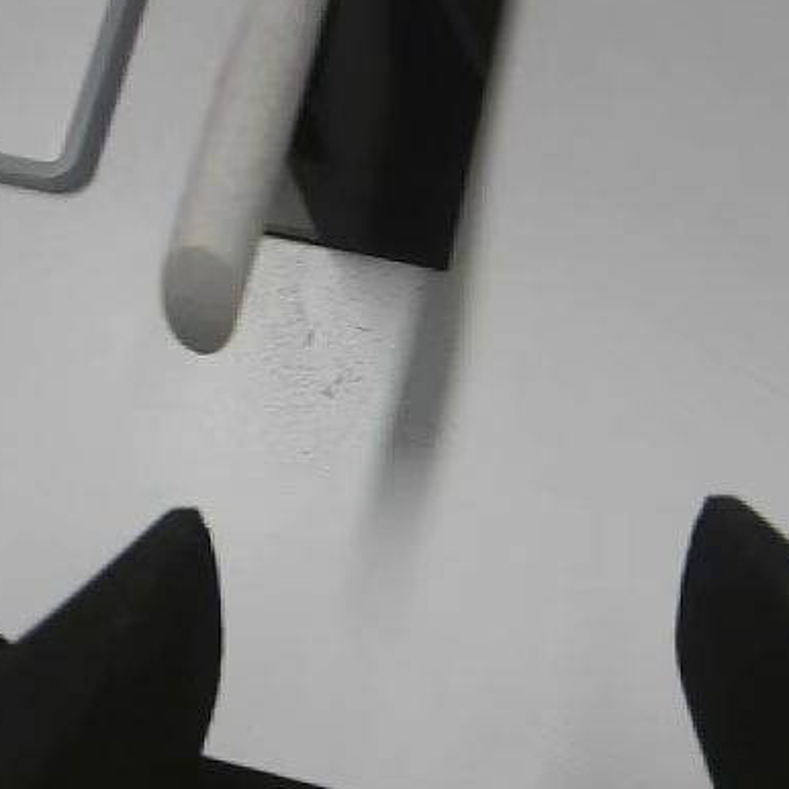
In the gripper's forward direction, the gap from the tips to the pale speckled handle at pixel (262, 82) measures 14.2 cm.
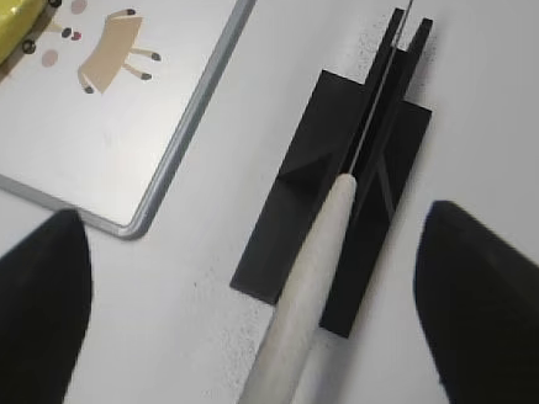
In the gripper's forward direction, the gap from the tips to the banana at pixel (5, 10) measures 29.2 cm.
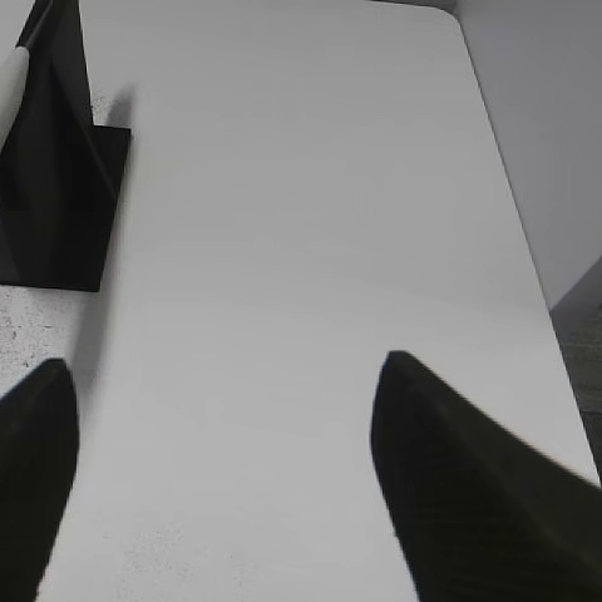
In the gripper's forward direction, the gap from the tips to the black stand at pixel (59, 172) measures 28.6 cm.
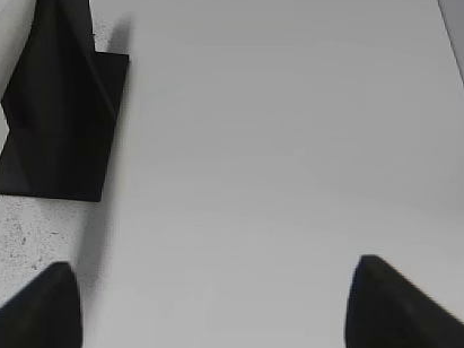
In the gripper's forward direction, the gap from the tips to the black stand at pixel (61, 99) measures 27.7 cm.
